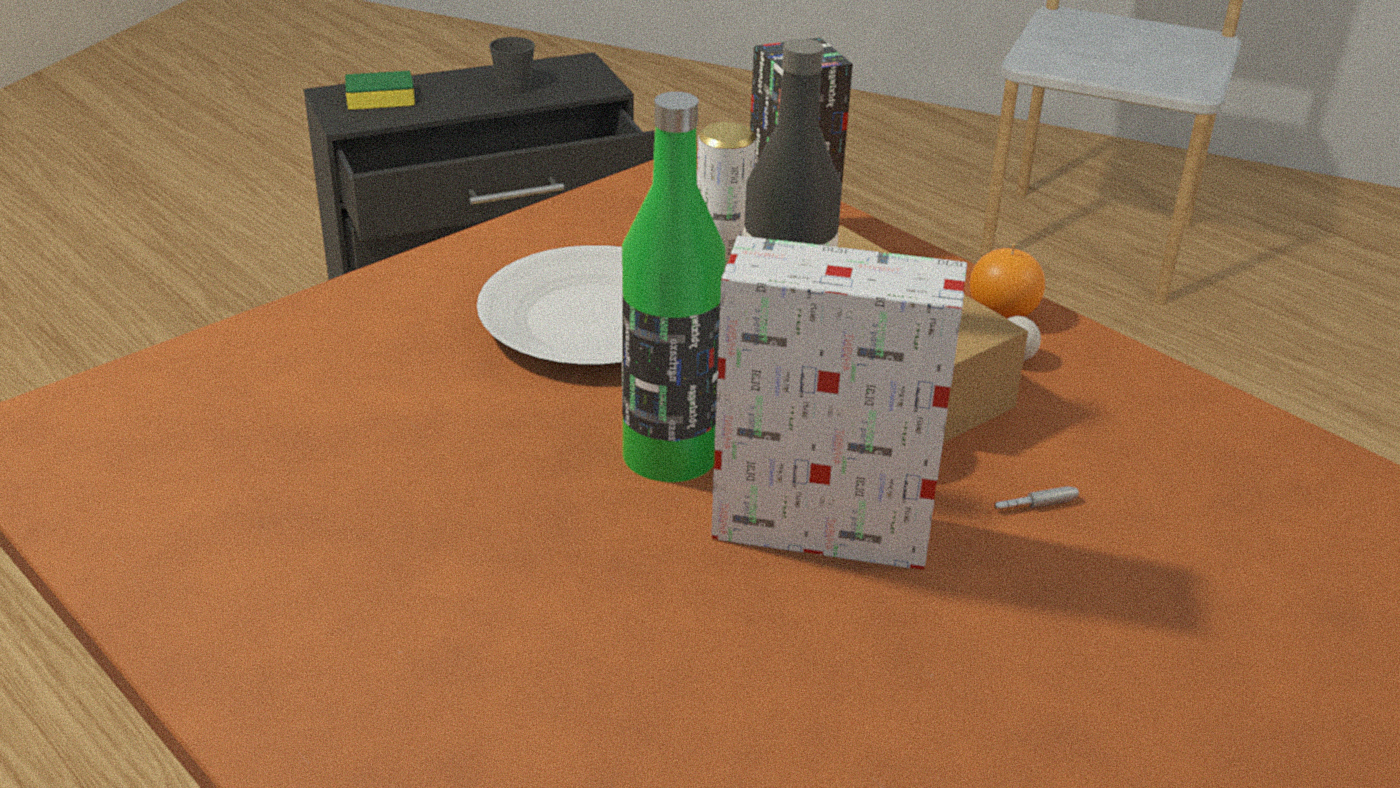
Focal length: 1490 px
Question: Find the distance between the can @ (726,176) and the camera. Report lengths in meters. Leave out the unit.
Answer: 1.38

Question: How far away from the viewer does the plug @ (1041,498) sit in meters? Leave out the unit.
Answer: 1.14

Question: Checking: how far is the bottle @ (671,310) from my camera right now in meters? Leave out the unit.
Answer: 1.07

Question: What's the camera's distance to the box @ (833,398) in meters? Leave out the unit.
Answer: 1.02

